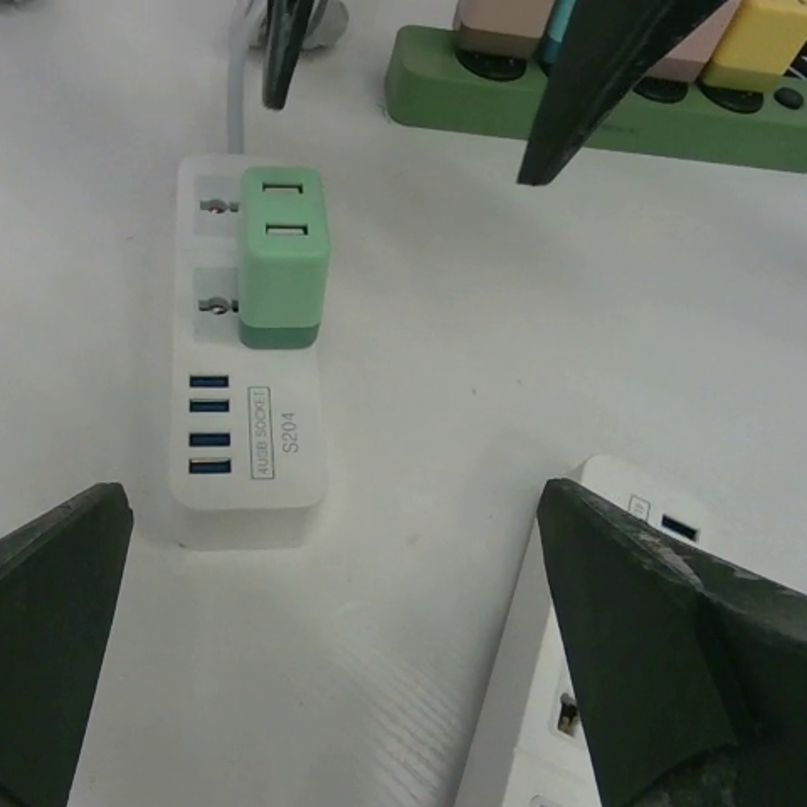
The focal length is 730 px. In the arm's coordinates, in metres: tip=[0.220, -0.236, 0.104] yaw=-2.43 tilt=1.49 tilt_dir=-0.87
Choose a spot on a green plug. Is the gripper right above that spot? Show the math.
Green plug: at (286, 244)
Going straight down, the gripper lands at: (299, 637)
Gap right in the image ~ -0.012 m
Gap up in the image ~ 0.088 m
Image right, in the arm's axes = (cos(yaw), sin(yaw)) = (cos(-2.43), sin(-2.43)) = (-0.757, -0.653)
Image up, in the arm's axes = (-sin(yaw), cos(yaw)) = (0.653, -0.757)
Move = gap right * image right + gap up * image up = -0.012 * (-0.757, -0.653) + 0.088 * (0.653, -0.757) = (0.067, -0.059) m
Target = tip + move = (0.220, -0.236) + (0.067, -0.059) = (0.287, -0.295) m
Distance to move = sqrt(0.067**2 + (-0.059)**2) = 0.089 m
Lined up (within 0.02 m)? 0.089 >= 0.02, so no
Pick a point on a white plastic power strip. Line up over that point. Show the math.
White plastic power strip: at (246, 424)
Going straight down, the gripper lands at: (299, 637)
Gap right in the image ~ -0.021 m
Gap up in the image ~ 0.057 m
Image right, in the arm's axes = (cos(yaw), sin(yaw)) = (cos(-2.43), sin(-2.43)) = (-0.757, -0.653)
Image up, in the arm's axes = (-sin(yaw), cos(yaw)) = (0.653, -0.757)
Move = gap right * image right + gap up * image up = -0.021 * (-0.757, -0.653) + 0.057 * (0.653, -0.757) = (0.053, -0.029) m
Target = tip + move = (0.220, -0.236) + (0.053, -0.029) = (0.273, -0.265) m
Distance to move = sqrt(0.053**2 + (-0.029)**2) = 0.060 m
Lined up already (within 0.02 m)? 0.060 >= 0.02, so no
